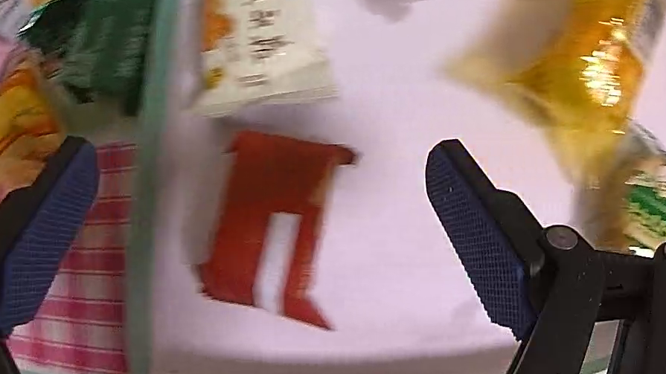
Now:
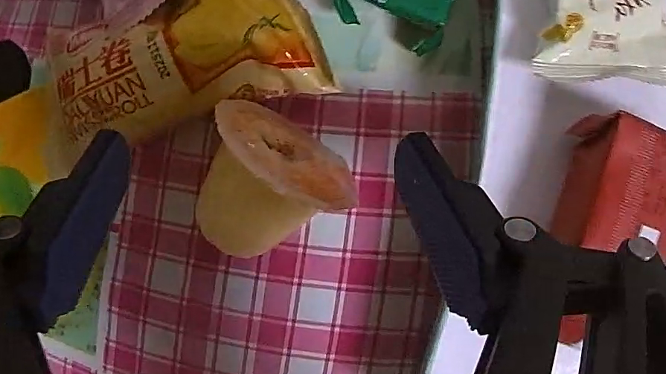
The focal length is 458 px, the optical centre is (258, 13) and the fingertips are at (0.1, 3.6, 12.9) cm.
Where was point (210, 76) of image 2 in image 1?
[2, 146]
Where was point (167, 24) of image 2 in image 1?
out of view
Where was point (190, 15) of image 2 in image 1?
out of view
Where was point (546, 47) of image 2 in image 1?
[200, 95]
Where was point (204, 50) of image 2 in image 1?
out of view
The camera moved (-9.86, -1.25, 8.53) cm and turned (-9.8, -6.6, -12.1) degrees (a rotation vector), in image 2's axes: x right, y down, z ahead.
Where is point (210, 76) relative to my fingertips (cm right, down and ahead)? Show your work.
Same point in image 1: (2, 146)
Lens distortion: too large to triangulate
Estimated depth ≈ 13.0 cm
Right of the camera = (x - centre x) * depth / focal length = (210 - 258) * 13.0 / 458 = -1.4 cm
Down from the camera = (y - centre y) * depth / focal length = (76 - 13) * 13.0 / 458 = 1.8 cm
Offset = (right, down, depth) - fingertips = (-1.4, 1.8, 13.0) - (0.1, 3.6, 12.9) = (-1.5, -1.8, 0.1) cm
Between the fingers? maybe
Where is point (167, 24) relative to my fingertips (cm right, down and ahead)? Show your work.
Same point in image 1: out of view, so can't triangulate
Estimated depth ≈ 13.4 cm
Right of the camera = (x - centre x) * depth / focal length = (167 - 258) * 13.4 / 458 = -2.7 cm
Down from the camera = (y - centre y) * depth / focal length = (24 - 13) * 13.4 / 458 = 0.3 cm
Offset = (right, down, depth) - fingertips = (-2.7, 0.3, 13.4) - (0.1, 3.6, 12.9) = (-2.8, -3.3, 0.5) cm
Between the fingers? no
